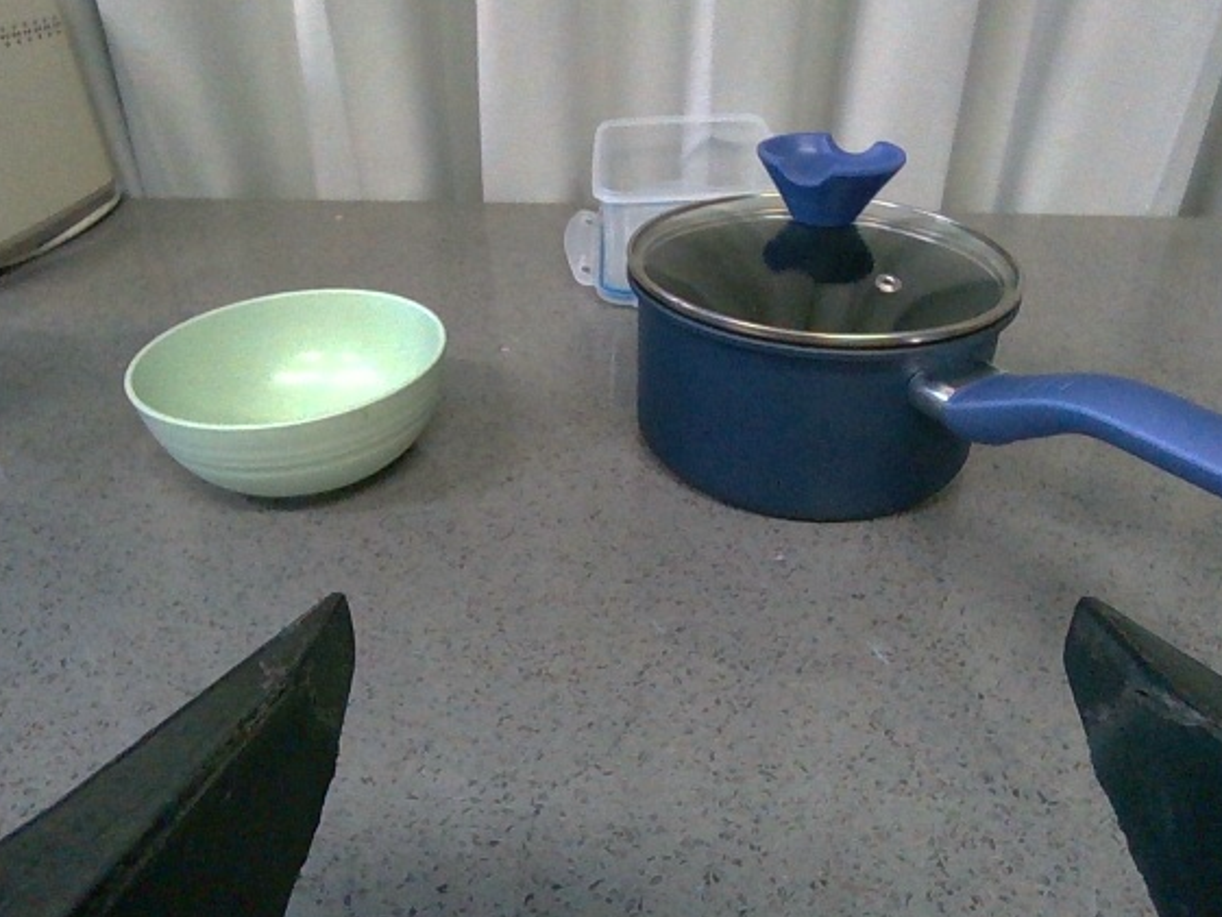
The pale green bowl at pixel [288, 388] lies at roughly 17.0 inches from the camera.
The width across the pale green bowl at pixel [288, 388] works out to 4.9 inches.
